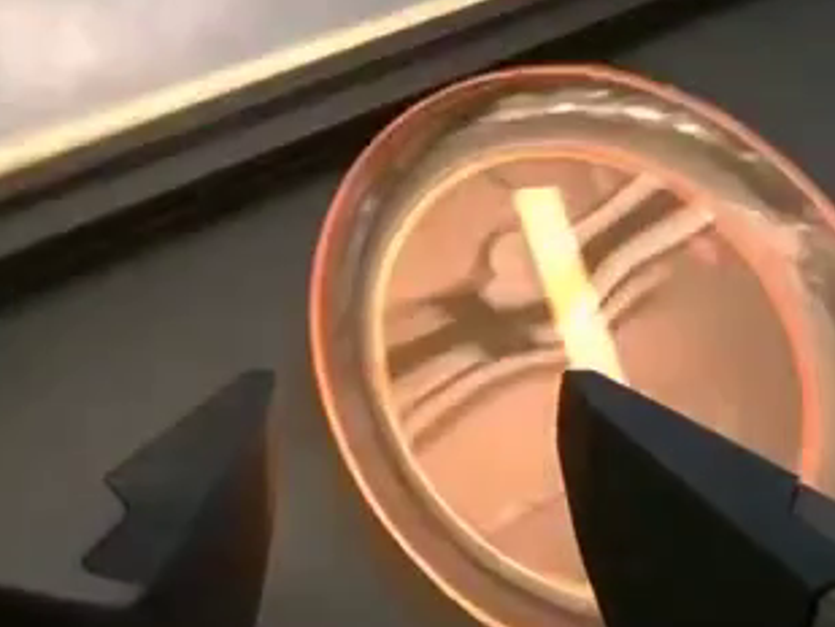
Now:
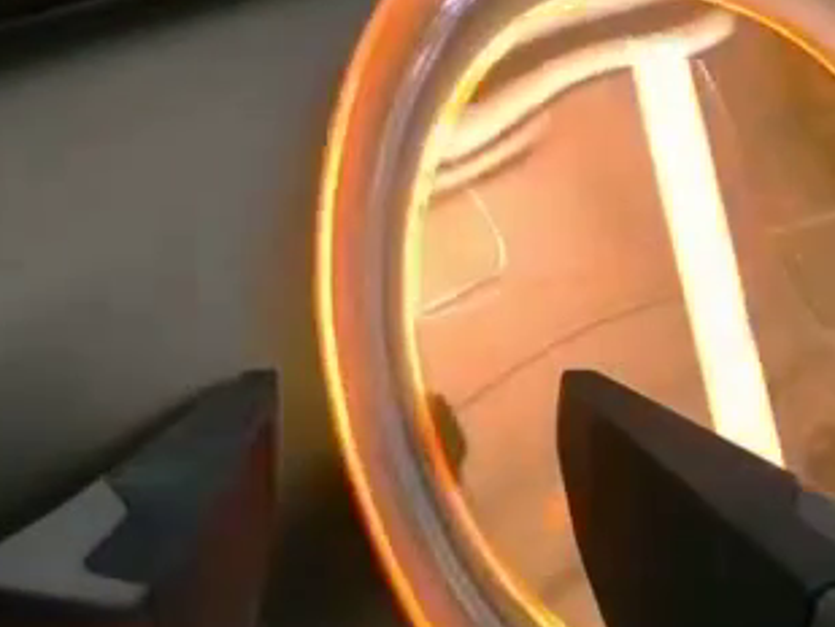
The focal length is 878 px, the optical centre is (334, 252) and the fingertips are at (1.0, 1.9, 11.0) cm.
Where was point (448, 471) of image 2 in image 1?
[414, 460]
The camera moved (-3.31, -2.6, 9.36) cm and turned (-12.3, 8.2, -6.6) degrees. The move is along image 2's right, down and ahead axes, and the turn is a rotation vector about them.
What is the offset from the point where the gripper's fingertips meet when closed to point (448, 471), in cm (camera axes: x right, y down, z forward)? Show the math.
Same point in image 1: (414, 460)
Lens distortion: small
With the camera's turn undone = (414, 460) rotated by (12.3, -8.2, 6.6) degrees = (274, 268)
Parallax in y = 268 - 471 = -203 px
Pixels from centre = 268 - 252 = 16 px
Depth = (focal length * move down - pixels from centre * move ahead) / parallax = (878 * (-2.6) - 16 * 9.36) / (-203) = (-2282.8 - 149.76) / (-203) = -2432.56 / (-203) = 12.0 cm
Right of the camera = (x - centre x) * depth / focal length = (448 - 334) * 12.0 / 878 = 1.6 cm
Down from the camera = (y - centre y) * depth / focal length = (471 - 252) * 12.0 / 878 = 3.0 cm
From the fingertips = (right, down, depth) - fingertips = (1.6, 3.0, 12.0) - (1.0, 1.9, 11.0) = (0.6, 1.1, 1.0) cm
Is that point where the fingertips would close? maybe
